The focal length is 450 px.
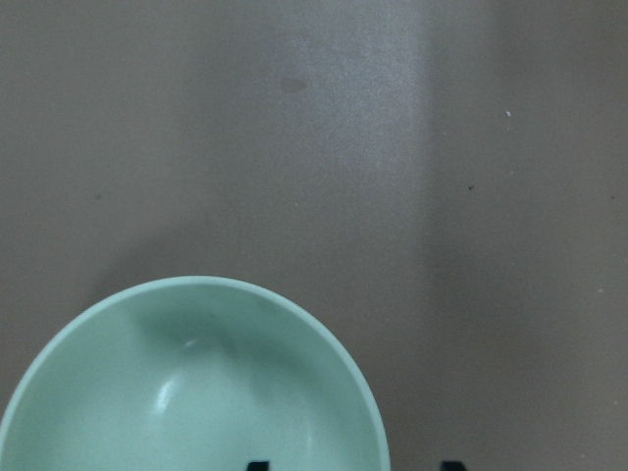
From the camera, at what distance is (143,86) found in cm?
23.4

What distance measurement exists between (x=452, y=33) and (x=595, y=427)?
8.01 inches

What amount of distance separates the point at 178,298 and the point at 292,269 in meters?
0.062

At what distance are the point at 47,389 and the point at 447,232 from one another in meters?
0.182

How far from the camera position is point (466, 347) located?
0.213 meters

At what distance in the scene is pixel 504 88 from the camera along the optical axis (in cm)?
23.2

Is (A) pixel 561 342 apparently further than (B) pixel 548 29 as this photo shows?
No

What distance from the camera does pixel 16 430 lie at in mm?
161

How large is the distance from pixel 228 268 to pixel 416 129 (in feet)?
0.384

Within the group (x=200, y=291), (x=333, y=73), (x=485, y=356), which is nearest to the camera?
(x=200, y=291)

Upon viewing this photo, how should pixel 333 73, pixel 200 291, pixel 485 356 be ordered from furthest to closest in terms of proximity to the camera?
pixel 333 73
pixel 485 356
pixel 200 291

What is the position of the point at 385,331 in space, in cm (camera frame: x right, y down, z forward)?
(3.3, 4.6, 21.5)

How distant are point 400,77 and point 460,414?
167 millimetres

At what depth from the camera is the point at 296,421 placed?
0.672ft

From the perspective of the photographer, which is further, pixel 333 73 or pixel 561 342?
pixel 333 73

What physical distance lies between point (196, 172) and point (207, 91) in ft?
0.141

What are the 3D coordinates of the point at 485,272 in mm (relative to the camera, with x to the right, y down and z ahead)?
(82, 18, 218)

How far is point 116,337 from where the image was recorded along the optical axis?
18.0 cm

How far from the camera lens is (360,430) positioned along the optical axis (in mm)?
166

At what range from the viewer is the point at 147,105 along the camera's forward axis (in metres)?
0.233

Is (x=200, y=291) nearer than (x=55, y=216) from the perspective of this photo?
Yes

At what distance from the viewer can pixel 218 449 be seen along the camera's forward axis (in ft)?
0.668

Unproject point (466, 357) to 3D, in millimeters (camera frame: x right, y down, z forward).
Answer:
(71, 58, 212)
